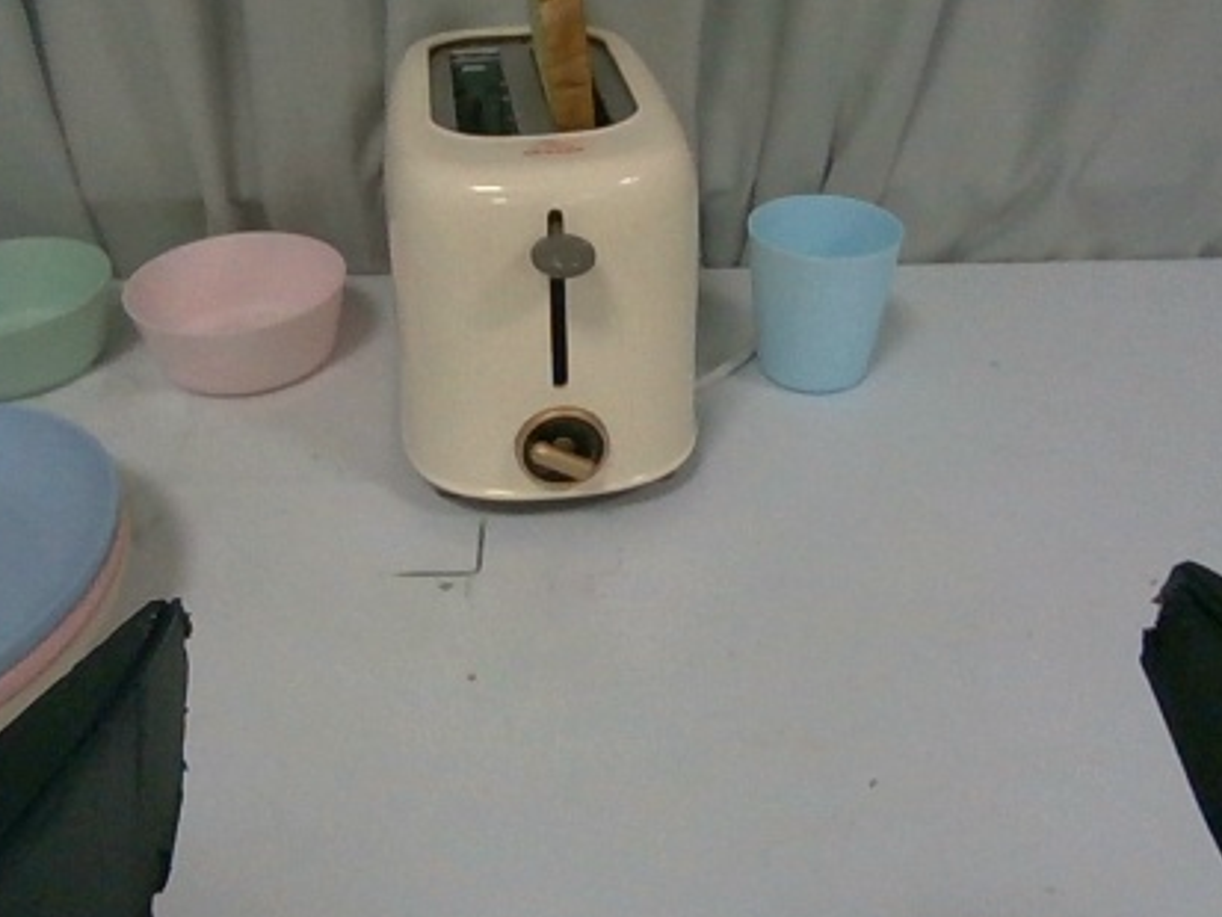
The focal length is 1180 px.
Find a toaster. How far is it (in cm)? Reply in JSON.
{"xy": [545, 261], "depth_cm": 44.3}
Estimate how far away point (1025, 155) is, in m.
0.68
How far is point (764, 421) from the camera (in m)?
0.58
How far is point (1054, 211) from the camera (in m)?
0.69
